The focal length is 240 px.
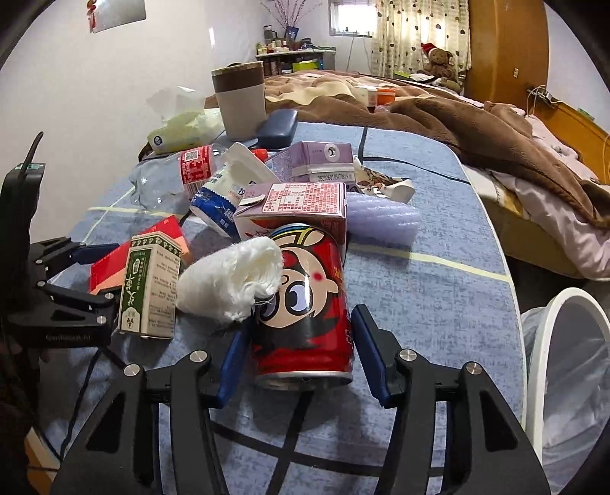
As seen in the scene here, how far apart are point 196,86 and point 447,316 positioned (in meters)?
1.894

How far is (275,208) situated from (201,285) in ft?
0.207

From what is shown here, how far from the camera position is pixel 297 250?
0.118 metres

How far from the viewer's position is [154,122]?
108.9cm

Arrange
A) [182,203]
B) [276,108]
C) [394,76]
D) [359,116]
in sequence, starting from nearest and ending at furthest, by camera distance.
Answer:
[182,203], [359,116], [276,108], [394,76]

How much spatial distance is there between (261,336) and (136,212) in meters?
0.253

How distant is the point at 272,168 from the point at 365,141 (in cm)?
20.2

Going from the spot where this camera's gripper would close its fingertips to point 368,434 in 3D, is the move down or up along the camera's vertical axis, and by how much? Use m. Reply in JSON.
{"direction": "down", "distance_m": 0.060}

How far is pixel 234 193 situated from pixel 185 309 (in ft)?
0.298

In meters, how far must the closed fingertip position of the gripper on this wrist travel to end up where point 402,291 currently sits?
0.075

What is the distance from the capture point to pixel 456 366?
111 mm

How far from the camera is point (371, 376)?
0.250ft

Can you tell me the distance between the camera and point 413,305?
14.4 cm

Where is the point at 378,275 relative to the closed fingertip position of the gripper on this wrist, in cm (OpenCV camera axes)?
(5.6, -2.0, 3.3)

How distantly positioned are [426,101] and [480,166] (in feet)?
0.786

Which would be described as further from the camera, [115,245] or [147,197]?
[147,197]

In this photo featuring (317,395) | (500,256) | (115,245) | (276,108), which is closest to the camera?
(317,395)

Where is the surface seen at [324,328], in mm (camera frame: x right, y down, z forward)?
(11, 32, 96)

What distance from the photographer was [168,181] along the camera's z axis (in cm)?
21.3

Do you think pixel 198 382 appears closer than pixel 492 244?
Yes

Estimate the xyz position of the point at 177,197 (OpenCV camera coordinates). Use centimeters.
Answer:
(-14.5, -6.7, 25.0)

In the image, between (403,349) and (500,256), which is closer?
(403,349)

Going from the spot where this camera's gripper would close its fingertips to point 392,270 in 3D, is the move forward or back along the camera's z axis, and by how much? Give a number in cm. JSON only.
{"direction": "forward", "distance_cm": 3.4}

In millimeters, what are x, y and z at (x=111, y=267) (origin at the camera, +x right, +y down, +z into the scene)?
(-168, 12, 161)

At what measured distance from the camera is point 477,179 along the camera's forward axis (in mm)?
445

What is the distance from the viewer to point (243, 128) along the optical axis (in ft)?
1.111

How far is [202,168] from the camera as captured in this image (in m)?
0.204
